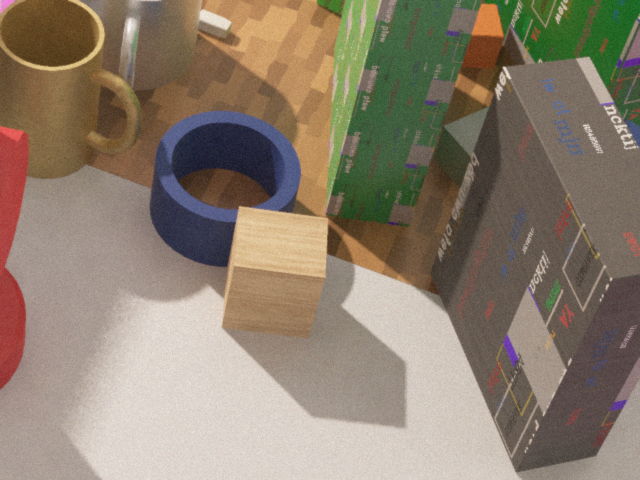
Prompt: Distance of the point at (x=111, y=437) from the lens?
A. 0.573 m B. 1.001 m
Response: B.

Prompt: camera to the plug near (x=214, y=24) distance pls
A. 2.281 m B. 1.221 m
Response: B.

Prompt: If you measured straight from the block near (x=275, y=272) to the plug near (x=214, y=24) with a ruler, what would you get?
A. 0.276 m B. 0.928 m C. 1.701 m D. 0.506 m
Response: A.

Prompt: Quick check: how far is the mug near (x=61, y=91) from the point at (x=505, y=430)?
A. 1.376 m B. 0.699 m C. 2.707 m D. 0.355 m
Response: D.

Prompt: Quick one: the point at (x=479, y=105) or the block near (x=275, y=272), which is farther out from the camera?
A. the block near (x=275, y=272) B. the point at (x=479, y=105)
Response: B.

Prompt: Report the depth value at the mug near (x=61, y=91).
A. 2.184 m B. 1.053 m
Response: B.

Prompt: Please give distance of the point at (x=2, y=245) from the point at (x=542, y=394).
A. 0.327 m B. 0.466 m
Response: A.

